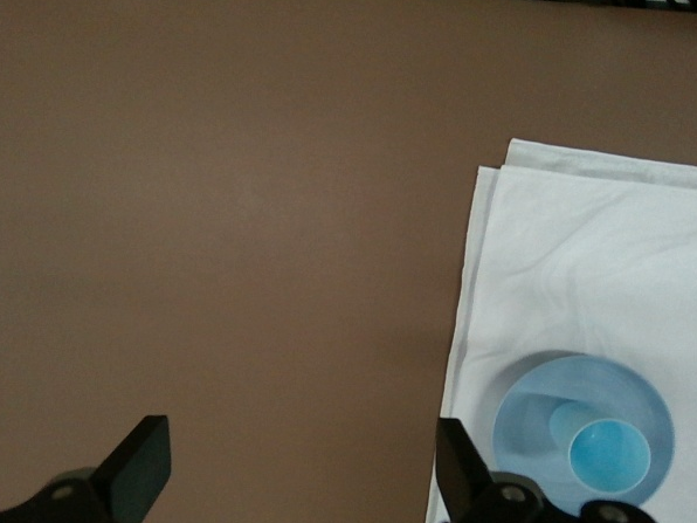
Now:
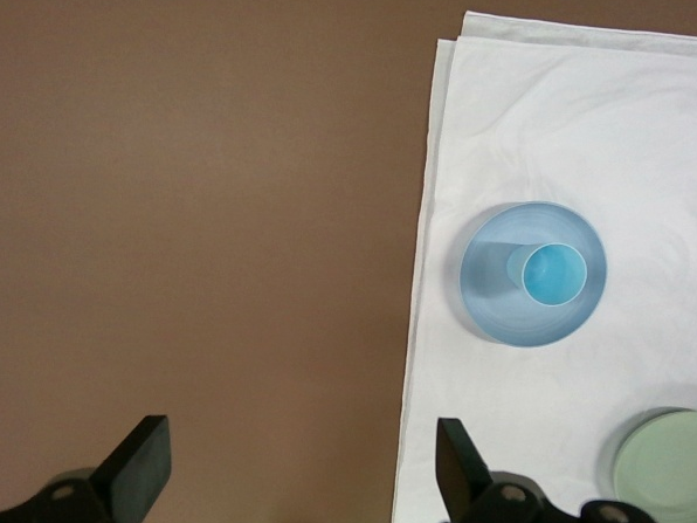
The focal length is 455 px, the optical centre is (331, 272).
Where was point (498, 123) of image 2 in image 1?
[545, 261]
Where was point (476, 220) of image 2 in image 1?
[515, 368]
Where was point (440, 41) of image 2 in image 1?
[481, 168]
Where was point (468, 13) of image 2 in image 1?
[514, 141]
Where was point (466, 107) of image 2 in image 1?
[508, 241]
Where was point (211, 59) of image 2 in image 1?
[231, 175]
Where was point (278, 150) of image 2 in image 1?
[296, 274]
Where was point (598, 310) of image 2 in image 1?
[662, 486]
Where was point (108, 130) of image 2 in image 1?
[120, 241]
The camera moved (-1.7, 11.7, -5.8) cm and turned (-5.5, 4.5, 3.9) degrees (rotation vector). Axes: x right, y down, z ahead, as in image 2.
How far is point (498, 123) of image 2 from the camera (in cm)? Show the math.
Same point in image 1: (545, 261)
Lens distortion: small
With the camera's turn undone = (545, 261) rotated by (5.5, -4.5, -3.9) degrees = (502, 205)
Parallax in y = 205 − 123 = 82 px
Pixels from centre = 205 − 272 = -67 px
Depth = (focal length × move down − pixels from centre × move ahead) ÷ parallax = (455 × 11.7 − (-67) × (-5.8)) ÷ 82 = (5323.5 − 388.6) ÷ 82 = 4934.9 ÷ 82 = 60.2 cm
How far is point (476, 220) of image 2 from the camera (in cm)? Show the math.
Same point in image 1: (515, 368)
Lens distortion: small
With the camera's turn undone = (515, 368) rotated by (5.5, -4.5, -3.9) degrees = (477, 310)
Parallax in y = 310 − 220 = 90 px
Pixels from centre = 310 − 272 = 38 px
Depth = (focal length × move down − pixels from centre × move ahead) ÷ parallax = (455 × 11.7 − 38 × (-5.8)) ÷ 90 = (5323.5 − (-220.4)) ÷ 90 = 5543.9 ÷ 90 = 61.6 cm
